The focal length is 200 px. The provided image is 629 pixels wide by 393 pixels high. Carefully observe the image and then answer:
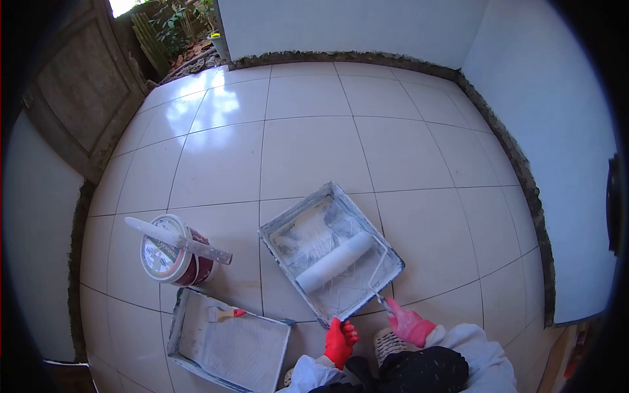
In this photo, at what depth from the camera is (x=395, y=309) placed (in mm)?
407

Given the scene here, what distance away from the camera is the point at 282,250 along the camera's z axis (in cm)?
60.3

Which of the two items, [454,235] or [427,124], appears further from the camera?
[427,124]

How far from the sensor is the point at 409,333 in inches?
13.41

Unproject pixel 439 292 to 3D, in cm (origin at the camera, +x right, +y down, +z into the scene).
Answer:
(42.4, 29.8, 53.8)

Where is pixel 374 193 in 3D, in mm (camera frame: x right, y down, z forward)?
(215, -40, 697)

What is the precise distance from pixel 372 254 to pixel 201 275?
1.636 ft

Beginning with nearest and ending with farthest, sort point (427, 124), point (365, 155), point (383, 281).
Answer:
1. point (383, 281)
2. point (365, 155)
3. point (427, 124)

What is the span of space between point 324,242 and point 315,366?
356mm

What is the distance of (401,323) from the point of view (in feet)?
1.22

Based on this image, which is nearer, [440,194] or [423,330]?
[423,330]

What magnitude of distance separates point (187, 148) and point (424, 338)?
1.08 m

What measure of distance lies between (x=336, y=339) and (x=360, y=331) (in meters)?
0.17

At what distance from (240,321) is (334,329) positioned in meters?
0.27

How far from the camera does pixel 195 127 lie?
2488mm

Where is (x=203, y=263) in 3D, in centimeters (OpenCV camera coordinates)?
(-29.7, 15.7, 47.0)

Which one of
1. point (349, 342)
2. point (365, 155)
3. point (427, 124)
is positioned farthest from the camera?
point (427, 124)

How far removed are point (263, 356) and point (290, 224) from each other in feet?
1.37

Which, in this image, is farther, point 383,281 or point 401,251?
point 401,251

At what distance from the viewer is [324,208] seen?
0.66m

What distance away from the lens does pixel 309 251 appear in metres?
0.59

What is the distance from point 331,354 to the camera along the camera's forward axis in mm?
368

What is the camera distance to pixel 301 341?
0.48 m
